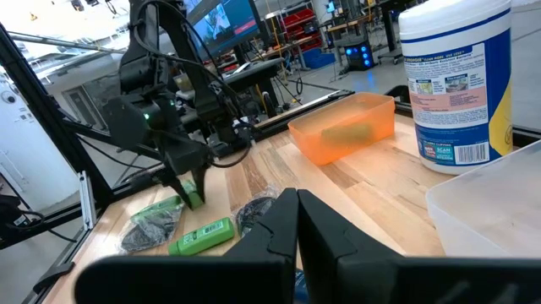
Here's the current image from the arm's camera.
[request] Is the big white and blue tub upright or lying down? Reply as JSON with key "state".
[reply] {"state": "upright"}
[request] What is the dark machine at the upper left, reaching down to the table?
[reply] A robot arm
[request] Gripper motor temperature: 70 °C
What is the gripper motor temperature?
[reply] 70 °C
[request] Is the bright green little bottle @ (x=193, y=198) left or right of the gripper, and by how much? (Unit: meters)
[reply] left 0.157
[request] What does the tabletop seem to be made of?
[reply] The tabletop seems to be made of wood.
